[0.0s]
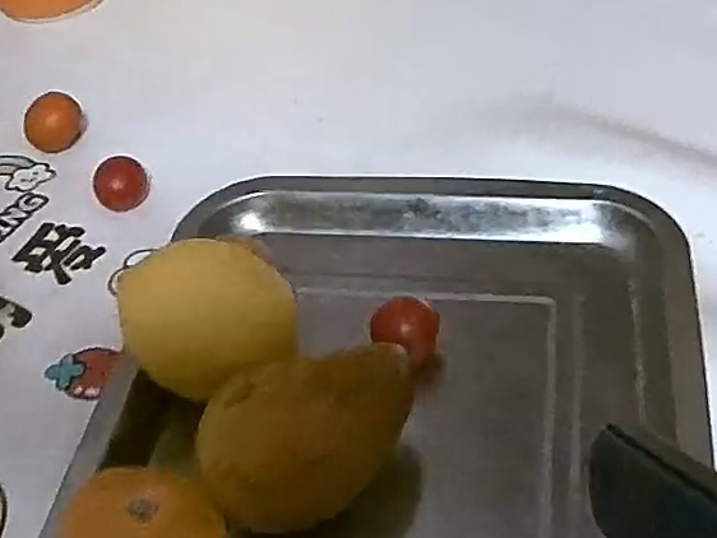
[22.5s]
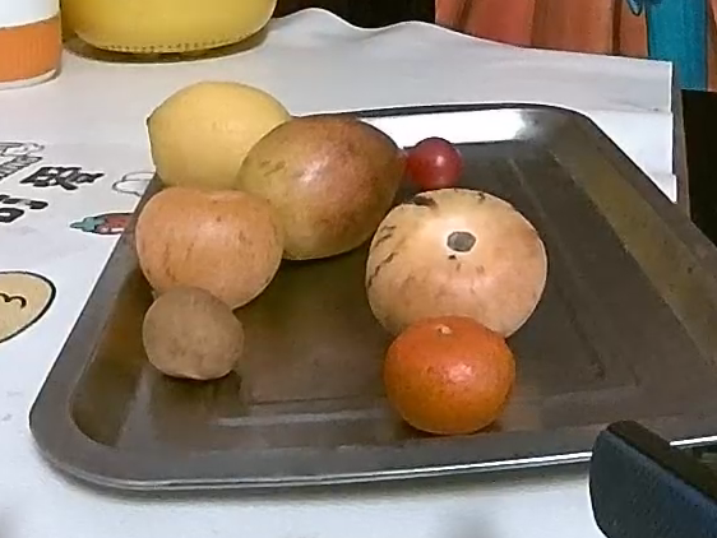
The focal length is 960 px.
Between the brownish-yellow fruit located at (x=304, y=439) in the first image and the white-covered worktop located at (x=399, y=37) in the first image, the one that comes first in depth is the brownish-yellow fruit.
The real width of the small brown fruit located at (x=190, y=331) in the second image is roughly 1.2 in.
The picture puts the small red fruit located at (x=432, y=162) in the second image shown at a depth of 15.9 in.
